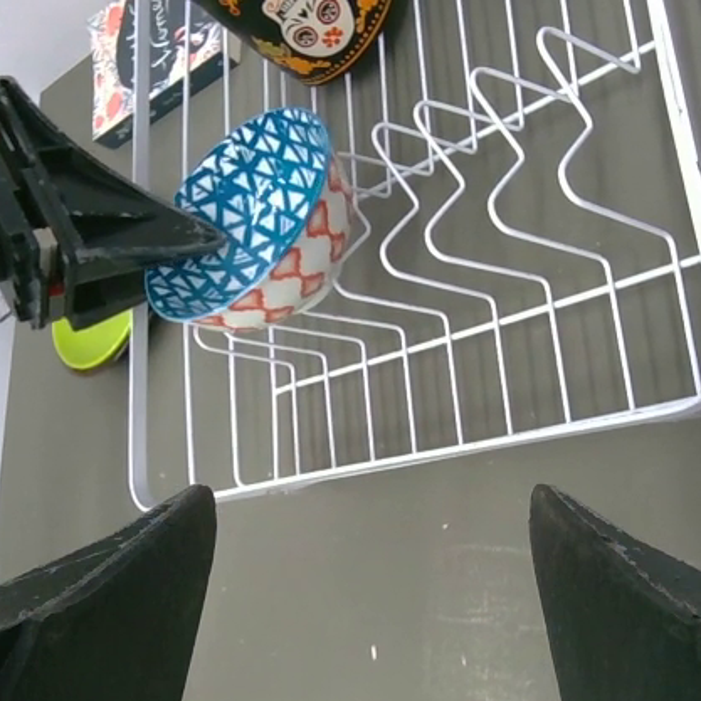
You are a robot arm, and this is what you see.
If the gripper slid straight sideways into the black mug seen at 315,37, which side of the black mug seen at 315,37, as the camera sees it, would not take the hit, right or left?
left
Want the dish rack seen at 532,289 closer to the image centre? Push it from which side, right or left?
right
